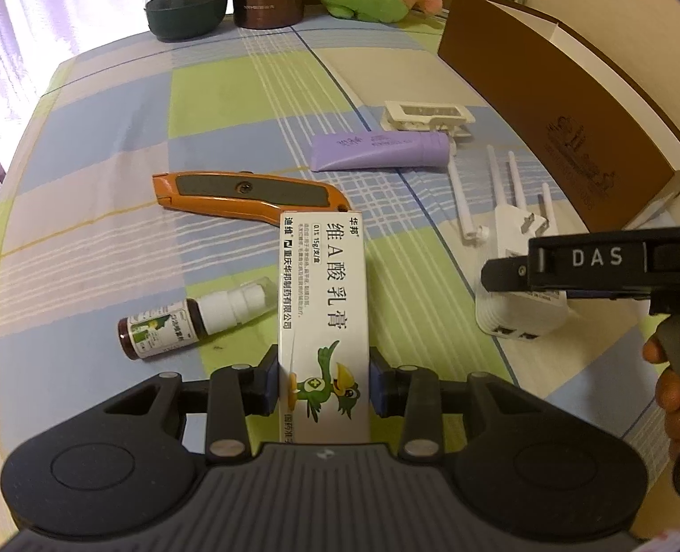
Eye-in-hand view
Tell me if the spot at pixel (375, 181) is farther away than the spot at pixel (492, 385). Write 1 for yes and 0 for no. 1
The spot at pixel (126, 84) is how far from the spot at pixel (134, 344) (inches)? 13.1
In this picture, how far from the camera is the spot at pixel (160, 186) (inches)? 8.0
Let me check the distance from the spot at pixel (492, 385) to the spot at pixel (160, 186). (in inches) 9.0
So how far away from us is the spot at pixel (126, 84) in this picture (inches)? 11.2
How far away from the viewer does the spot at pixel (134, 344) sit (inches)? 5.8
